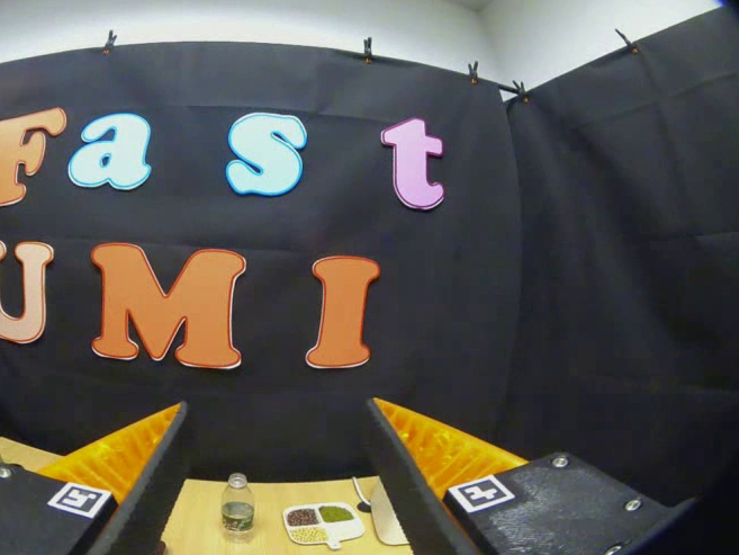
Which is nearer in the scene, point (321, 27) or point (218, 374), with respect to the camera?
point (218, 374)

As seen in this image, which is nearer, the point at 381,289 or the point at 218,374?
the point at 218,374

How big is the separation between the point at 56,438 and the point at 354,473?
84.9cm

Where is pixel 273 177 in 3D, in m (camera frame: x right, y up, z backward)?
(-0.222, 0.272, -0.805)

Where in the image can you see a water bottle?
(235, 507)

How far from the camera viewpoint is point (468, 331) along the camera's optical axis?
97.4 cm

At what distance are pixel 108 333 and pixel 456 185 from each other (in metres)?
1.005

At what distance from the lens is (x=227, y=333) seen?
763mm

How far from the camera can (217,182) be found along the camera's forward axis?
76.2 cm

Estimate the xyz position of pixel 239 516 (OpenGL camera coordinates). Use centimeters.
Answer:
(-18.0, -47.6, -45.9)

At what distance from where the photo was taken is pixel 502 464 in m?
0.092

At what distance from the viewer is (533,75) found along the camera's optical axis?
1.358 m

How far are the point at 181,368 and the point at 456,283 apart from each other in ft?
2.419

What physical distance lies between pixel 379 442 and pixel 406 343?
2.642ft

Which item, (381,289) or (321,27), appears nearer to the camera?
(381,289)

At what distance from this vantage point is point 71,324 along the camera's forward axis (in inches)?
24.59

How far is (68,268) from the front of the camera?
623 millimetres

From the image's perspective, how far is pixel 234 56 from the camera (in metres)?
0.782
